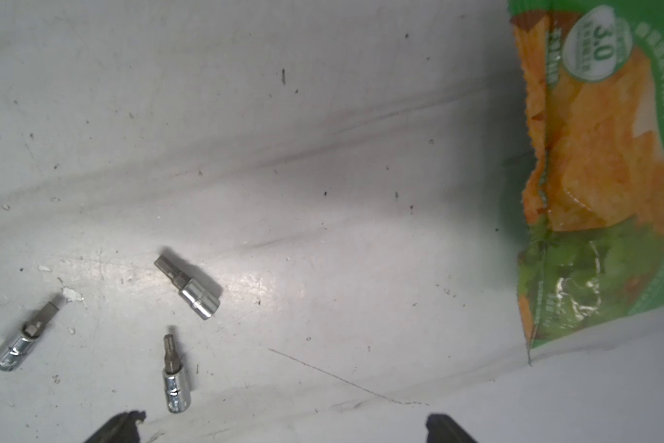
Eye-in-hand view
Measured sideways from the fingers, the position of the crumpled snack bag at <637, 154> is 13 centimetres to the right.
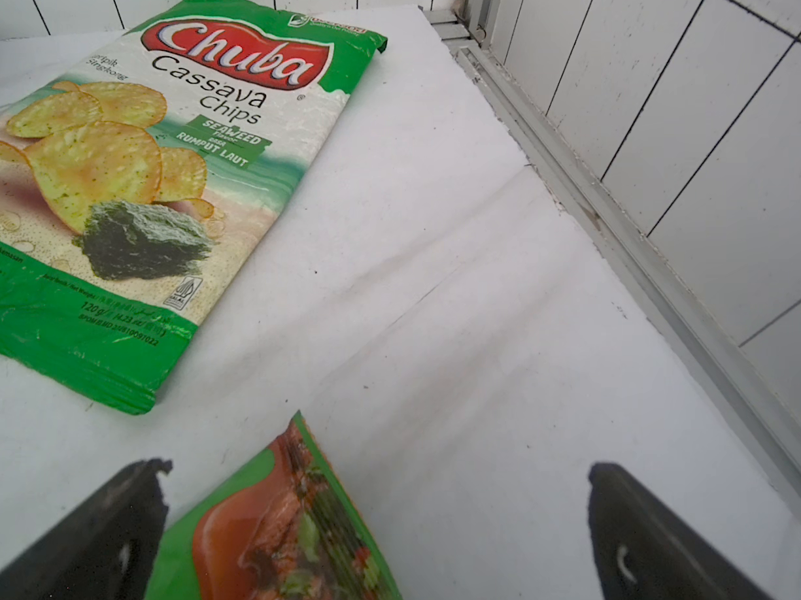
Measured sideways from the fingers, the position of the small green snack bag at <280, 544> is 3 centimetres to the left.
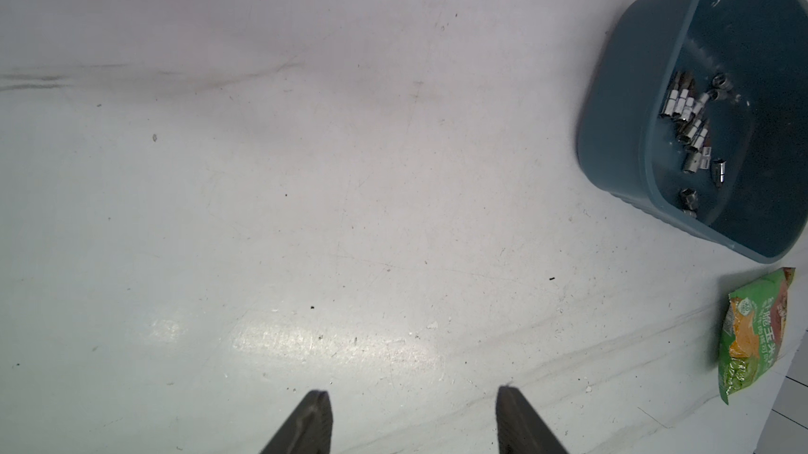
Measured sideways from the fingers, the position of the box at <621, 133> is 15 centimetres to the right.
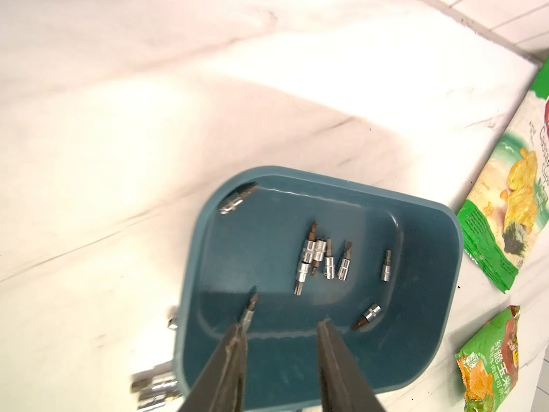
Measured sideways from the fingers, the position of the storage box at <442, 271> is 17 centimetres to the right.
